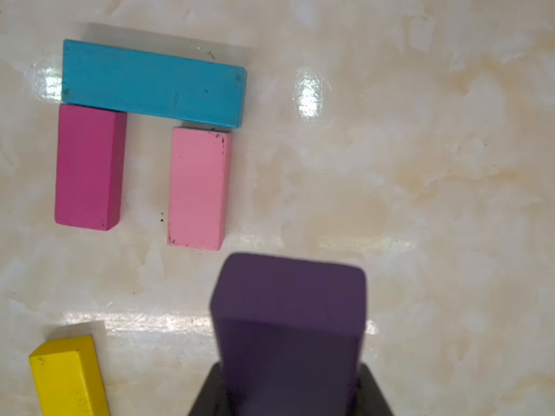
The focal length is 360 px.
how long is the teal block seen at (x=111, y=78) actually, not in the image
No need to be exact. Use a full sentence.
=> The span of the teal block seen at (x=111, y=78) along its longest direction is 9 cm.
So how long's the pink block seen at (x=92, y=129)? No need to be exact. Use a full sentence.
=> End to end, the pink block seen at (x=92, y=129) spans about 6 cm.
